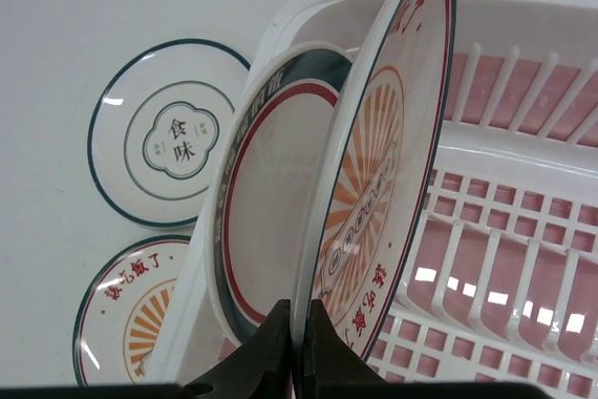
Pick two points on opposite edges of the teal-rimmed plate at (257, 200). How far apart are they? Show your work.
Real span ≈ 14.0 cm
Edges: (226, 336), (301, 44)
Span in the image = √((301 − 226)² + (336 − 44)²) = 301 px
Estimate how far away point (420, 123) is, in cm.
19.5
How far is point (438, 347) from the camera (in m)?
0.30
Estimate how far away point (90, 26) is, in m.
0.43
